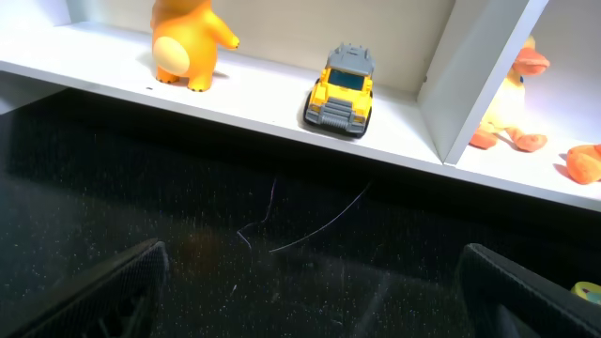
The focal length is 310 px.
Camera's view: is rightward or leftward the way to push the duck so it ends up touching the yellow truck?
Leftward.
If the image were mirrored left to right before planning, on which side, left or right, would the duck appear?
Left.
